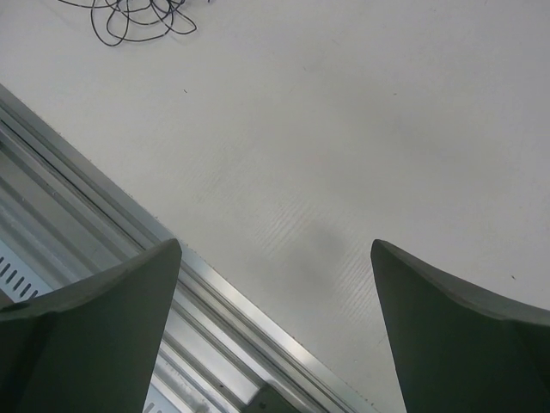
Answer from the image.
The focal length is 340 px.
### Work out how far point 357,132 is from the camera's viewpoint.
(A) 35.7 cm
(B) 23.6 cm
(A)

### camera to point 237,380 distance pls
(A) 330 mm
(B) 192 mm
(A)

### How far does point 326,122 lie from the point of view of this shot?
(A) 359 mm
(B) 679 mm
(A)

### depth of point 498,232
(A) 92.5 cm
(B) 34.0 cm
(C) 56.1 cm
(B)

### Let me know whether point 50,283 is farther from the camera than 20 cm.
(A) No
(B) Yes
(B)

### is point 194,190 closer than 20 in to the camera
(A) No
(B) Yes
(B)

